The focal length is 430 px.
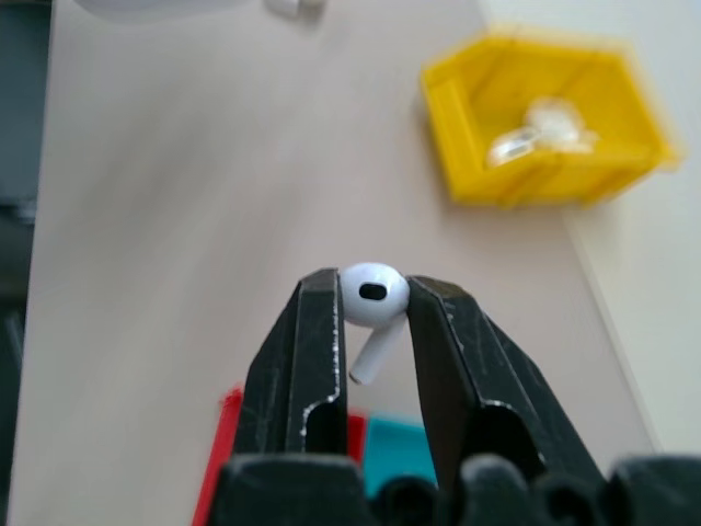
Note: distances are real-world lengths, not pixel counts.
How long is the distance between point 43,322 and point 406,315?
0.217 metres

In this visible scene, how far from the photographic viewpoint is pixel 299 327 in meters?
0.069

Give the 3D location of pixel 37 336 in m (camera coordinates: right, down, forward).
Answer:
(-0.161, 0.039, 0.223)

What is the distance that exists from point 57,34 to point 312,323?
0.343 meters

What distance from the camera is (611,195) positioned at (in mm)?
392

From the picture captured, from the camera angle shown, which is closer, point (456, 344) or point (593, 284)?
point (456, 344)

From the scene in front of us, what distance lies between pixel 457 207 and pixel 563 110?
15.8 cm

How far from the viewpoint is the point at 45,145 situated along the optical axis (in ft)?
0.868

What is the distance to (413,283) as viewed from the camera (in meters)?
0.097

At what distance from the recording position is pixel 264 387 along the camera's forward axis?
0.202 feet

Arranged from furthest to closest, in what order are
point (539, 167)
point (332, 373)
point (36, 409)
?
1. point (539, 167)
2. point (36, 409)
3. point (332, 373)

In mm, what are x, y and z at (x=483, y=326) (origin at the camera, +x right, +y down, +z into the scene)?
(23, 11, 72)

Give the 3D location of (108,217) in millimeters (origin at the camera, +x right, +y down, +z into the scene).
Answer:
(-143, -27, 259)

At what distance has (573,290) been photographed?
13.70 inches

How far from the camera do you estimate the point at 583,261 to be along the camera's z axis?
363 mm

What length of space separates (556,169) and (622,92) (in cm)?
10.8

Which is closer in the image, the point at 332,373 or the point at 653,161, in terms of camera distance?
the point at 332,373

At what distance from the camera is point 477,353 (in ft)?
0.216

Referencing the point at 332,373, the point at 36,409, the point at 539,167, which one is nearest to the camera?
the point at 332,373

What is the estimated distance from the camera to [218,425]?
0.755 ft

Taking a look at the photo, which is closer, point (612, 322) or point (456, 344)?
point (456, 344)

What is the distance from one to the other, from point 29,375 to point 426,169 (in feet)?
0.959
